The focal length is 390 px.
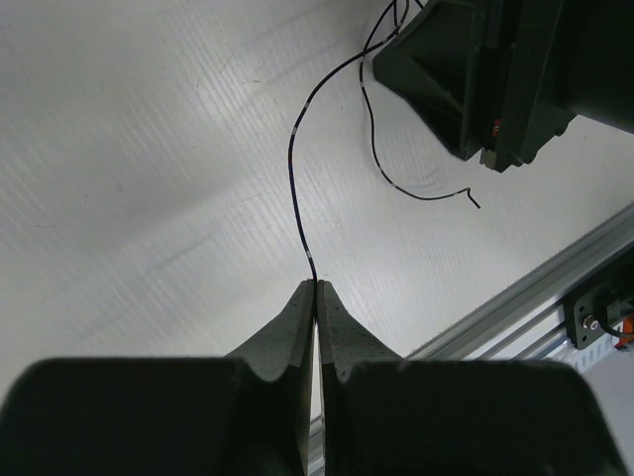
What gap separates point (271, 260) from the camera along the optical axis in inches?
9.24

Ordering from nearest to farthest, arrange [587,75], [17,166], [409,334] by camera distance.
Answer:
[587,75] < [17,166] < [409,334]

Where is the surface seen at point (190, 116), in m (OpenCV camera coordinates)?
(-0.056, -0.065, 0.191)

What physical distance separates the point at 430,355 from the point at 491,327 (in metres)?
0.06

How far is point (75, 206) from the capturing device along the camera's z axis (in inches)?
7.44

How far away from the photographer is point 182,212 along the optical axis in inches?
8.15

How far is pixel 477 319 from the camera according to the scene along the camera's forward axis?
319 millimetres

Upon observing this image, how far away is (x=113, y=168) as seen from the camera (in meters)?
0.19

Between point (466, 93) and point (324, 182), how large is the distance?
0.321ft

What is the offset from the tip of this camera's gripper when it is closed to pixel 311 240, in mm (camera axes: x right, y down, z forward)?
(6, -22, 89)

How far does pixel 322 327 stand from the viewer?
9.6 cm

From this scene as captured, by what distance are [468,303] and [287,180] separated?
0.608 feet

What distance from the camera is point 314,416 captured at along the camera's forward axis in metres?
0.10

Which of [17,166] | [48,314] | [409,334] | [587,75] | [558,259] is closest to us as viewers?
[587,75]

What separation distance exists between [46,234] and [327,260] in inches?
5.96

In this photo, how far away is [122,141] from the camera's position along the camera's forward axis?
0.608 feet

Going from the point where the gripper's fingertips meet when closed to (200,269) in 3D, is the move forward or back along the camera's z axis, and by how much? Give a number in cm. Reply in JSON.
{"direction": "forward", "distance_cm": 7.2}

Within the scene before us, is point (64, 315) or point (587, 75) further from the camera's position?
point (64, 315)

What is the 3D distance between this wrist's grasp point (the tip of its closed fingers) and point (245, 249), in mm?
86

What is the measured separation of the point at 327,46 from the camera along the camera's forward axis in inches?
7.86

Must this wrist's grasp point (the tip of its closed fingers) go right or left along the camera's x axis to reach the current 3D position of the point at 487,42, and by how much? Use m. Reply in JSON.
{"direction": "right", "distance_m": 0.066}

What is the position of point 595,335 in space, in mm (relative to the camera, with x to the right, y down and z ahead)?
(288, 85, 371)

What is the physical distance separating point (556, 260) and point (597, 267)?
6.1 cm

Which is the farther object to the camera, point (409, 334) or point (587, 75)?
point (409, 334)

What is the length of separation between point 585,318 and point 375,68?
0.32 m

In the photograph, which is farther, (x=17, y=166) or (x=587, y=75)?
(x=17, y=166)

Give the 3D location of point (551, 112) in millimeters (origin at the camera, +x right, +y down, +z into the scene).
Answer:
(83, -46, 126)
